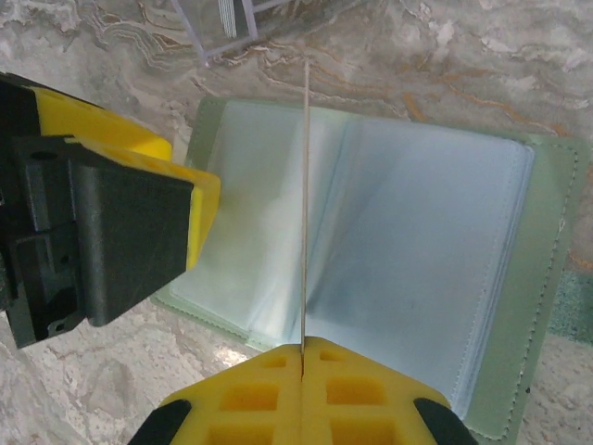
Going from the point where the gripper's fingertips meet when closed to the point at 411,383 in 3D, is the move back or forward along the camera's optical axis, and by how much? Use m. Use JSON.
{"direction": "back", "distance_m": 0.025}

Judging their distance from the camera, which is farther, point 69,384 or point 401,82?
point 69,384

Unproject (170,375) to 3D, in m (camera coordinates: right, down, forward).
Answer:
(-0.062, 0.074, 0.175)

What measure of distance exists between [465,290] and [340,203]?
0.187 ft

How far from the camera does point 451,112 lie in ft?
0.45

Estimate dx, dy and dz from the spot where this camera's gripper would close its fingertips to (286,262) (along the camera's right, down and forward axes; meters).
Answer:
(-0.006, -0.018, 0.063)

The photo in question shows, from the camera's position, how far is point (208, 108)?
0.18 meters

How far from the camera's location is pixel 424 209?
13.7 centimetres

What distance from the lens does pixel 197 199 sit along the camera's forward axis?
0.420 ft

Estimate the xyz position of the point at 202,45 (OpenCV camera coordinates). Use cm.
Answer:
(-4.9, -9.1, 18.5)

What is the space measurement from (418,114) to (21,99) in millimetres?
152

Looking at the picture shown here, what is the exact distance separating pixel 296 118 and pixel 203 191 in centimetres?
5.8

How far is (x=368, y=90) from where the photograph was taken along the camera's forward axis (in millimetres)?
150

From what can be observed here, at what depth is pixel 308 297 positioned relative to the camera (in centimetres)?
14.9

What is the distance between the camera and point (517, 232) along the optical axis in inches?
4.87

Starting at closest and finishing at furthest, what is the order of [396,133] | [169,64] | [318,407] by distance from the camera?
[318,407] → [396,133] → [169,64]

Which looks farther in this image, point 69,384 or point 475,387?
point 69,384

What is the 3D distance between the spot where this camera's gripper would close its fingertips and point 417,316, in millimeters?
59

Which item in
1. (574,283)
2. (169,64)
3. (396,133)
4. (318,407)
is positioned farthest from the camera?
(169,64)

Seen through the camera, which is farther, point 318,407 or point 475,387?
point 475,387

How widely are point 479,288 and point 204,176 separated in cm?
11.1

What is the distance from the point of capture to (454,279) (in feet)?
0.43

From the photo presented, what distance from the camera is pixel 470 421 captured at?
0.12 m

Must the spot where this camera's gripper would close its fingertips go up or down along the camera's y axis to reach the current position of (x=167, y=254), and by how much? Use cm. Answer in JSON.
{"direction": "up", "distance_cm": 2.4}

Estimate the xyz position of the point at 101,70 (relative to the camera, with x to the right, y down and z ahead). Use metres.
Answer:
(-0.119, -0.092, 0.217)

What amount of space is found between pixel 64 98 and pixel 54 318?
92 millimetres

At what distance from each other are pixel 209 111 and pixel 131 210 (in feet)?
0.29
